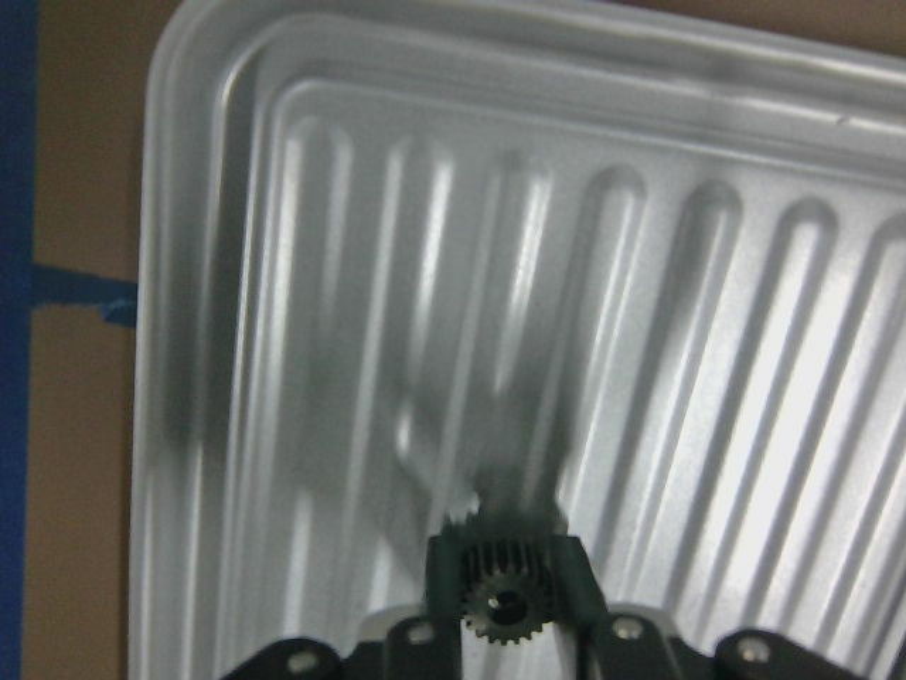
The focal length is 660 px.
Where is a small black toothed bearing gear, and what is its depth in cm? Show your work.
Position in the image: (507, 594)
Endpoints: (508, 539), (508, 642)
Apparent size = 642 - 539 = 103 px
Actual size ~ 2.1 cm
Depth = focal length * actual size / apparent size = 660 * 2.1 / 103 = 13.5 cm
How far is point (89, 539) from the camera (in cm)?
15.8
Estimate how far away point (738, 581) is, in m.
0.160
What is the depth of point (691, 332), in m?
0.143
